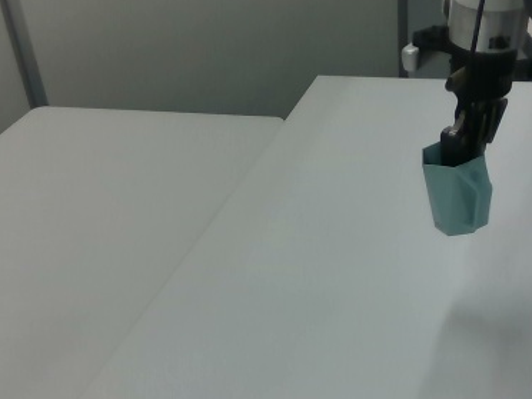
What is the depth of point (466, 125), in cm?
106.0
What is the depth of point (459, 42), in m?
1.00
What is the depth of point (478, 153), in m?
1.12
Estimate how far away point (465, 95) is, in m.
1.03
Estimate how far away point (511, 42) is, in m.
0.98
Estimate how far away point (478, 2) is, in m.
0.96
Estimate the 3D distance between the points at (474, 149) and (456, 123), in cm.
5.8
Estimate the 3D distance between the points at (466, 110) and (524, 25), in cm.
11.4
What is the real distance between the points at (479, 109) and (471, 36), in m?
0.10
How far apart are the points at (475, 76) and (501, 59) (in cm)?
3.5
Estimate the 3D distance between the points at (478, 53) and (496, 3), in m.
0.07
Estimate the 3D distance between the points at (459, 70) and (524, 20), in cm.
8.9
